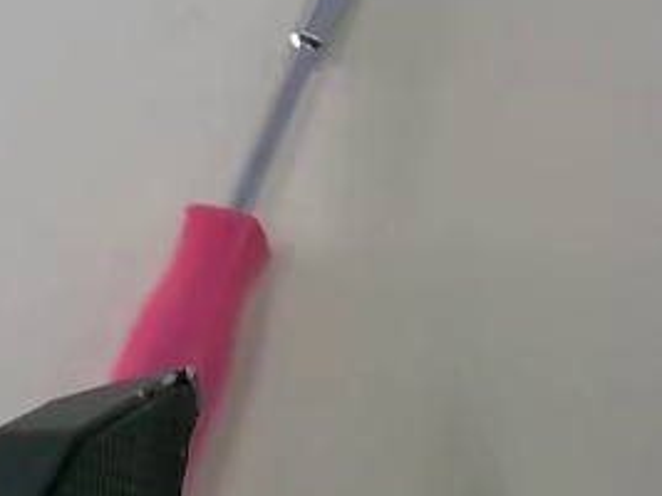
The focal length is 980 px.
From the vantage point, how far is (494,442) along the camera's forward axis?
0.188m

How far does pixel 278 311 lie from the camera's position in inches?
8.28

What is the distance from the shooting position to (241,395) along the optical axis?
20.1 centimetres

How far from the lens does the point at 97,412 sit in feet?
0.268

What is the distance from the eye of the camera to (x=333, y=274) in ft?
0.700

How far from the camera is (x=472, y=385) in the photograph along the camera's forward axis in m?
0.195

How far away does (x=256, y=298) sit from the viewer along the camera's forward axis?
212mm

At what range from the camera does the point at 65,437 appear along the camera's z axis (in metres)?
0.075

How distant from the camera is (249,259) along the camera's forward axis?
20.9 cm

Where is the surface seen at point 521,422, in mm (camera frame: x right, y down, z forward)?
(37, 35, 189)

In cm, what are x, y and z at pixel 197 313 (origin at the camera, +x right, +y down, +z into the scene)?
(-2.6, 1.3, 19.5)
